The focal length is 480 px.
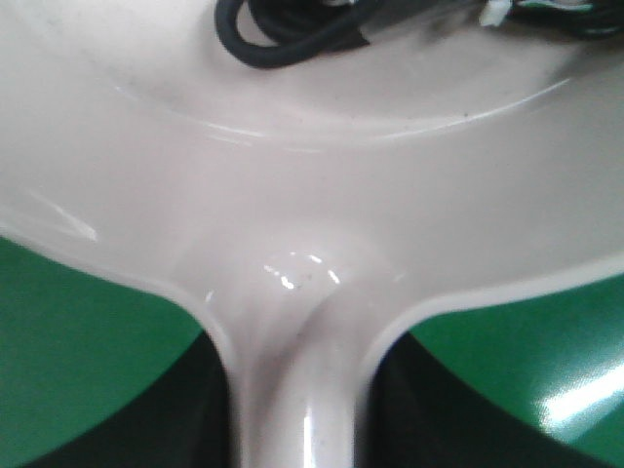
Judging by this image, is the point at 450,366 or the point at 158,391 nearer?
the point at 158,391

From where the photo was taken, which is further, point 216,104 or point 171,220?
point 216,104

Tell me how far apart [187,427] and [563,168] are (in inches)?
3.55

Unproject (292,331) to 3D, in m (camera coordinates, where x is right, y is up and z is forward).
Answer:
(-0.001, -0.023, 0.095)

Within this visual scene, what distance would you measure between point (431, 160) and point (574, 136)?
0.032 m

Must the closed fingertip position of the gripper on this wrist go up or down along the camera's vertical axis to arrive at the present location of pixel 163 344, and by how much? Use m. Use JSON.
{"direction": "down", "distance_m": 0.035}

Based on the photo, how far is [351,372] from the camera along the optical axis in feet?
0.363

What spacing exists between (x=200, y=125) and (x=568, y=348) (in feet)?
0.578

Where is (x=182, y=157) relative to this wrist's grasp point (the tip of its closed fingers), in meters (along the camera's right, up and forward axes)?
(-0.031, 0.045, 0.007)

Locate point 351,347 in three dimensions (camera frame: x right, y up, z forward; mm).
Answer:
(12, -31, 111)

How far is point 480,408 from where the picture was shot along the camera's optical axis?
72 mm

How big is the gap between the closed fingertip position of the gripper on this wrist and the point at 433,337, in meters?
0.110

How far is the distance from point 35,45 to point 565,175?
138mm

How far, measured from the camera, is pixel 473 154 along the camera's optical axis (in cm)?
12.2

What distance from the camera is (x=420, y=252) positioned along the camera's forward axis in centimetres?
10.6

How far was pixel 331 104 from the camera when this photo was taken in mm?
140

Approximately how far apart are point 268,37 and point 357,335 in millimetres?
79

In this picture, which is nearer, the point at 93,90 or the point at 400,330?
the point at 400,330

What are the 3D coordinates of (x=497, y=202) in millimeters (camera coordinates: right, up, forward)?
(44, 2, 107)

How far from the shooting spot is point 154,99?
0.470ft

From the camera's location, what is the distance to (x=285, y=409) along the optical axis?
8.4cm

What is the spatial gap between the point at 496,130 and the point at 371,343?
0.212 ft

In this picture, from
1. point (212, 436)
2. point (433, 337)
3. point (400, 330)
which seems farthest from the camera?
point (433, 337)

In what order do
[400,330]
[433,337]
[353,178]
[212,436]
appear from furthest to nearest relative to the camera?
[433,337] → [353,178] → [400,330] → [212,436]

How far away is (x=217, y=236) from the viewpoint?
112mm

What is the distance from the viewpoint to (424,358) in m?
0.088

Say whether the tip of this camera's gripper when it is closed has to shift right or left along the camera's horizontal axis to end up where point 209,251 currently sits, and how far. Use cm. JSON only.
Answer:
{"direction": "left", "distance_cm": 2.1}
